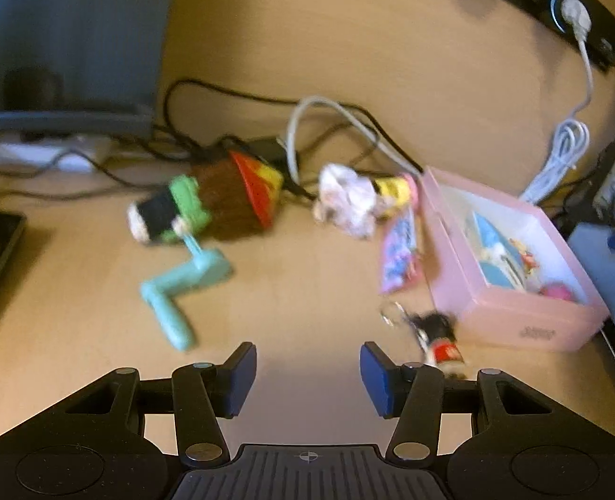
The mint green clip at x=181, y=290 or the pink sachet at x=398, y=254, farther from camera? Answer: pink sachet
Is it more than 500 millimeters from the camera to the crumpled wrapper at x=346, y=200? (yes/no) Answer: no
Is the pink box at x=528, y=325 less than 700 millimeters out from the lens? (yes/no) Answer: yes
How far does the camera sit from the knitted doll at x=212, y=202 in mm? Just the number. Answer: 269
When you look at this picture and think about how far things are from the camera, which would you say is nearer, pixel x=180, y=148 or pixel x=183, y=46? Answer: pixel x=183, y=46
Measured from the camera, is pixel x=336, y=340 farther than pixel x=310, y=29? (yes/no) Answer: no
